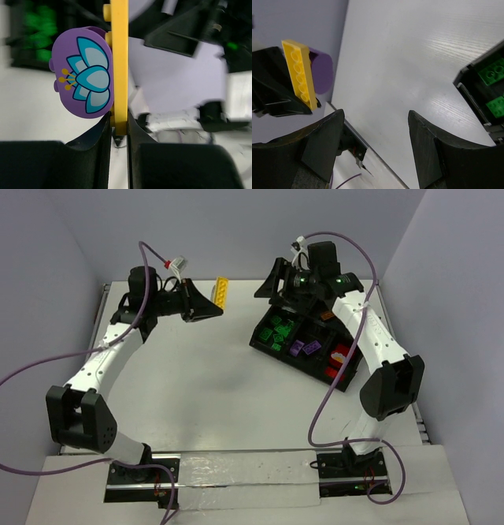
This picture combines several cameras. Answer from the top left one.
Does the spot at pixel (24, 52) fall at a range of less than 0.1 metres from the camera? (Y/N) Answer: N
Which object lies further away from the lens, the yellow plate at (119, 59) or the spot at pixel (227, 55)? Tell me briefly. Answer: The spot at pixel (227, 55), I'd say.
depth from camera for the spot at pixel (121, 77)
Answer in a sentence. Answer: I'd say 0.109 metres.
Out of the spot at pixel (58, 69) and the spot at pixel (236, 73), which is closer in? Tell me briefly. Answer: The spot at pixel (58, 69), by the look of it.
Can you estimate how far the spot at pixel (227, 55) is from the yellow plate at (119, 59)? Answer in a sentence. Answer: The distance is about 0.272 metres.
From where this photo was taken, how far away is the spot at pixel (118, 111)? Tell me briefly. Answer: 0.122 metres from the camera.
